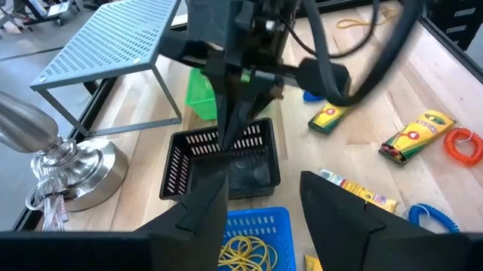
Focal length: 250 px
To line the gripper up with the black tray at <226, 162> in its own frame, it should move 39 mm left and 113 mm down.
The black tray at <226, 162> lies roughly 280 mm from the fingertips.
